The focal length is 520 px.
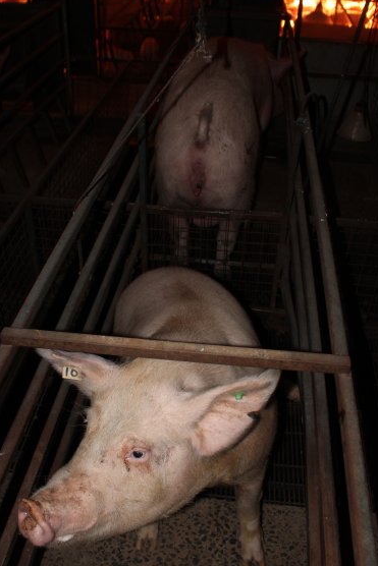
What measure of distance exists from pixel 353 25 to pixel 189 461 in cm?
885

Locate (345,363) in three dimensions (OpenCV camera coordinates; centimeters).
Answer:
(40, 21, 133)

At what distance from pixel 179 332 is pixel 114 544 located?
50.0 inches

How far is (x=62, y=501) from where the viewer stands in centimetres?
150

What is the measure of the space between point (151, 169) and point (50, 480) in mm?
3405

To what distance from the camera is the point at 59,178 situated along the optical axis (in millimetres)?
4923

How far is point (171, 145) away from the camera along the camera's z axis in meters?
3.87

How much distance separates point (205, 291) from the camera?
266cm

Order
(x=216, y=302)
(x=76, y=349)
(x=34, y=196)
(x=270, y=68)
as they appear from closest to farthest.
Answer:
(x=76, y=349) → (x=216, y=302) → (x=34, y=196) → (x=270, y=68)

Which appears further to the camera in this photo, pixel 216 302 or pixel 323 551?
pixel 216 302

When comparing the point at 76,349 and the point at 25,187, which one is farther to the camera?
the point at 25,187

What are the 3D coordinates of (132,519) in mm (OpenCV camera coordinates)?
(-181, 764, 1687)

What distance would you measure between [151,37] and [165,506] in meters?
8.49

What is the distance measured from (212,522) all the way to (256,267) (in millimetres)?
1938

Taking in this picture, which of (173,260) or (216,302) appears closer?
(216,302)

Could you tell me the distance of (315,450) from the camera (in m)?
2.03

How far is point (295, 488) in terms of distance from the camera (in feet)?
9.83

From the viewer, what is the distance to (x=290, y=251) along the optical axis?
3603 millimetres

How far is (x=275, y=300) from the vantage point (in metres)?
3.97

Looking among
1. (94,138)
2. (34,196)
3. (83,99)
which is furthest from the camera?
(83,99)

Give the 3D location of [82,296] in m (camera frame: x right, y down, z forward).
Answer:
(-0.44, 0.06, 2.12)

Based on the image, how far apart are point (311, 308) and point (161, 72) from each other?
7.06 feet

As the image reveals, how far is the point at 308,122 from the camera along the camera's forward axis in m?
2.70
